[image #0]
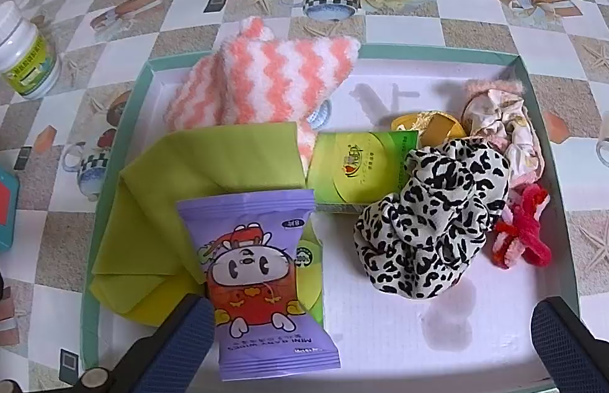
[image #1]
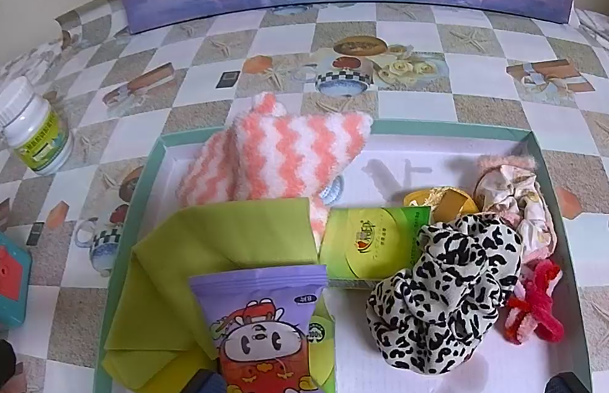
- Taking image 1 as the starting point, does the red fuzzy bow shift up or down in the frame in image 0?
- up
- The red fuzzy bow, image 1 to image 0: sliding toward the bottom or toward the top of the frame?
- toward the top
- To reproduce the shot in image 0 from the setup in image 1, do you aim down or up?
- down
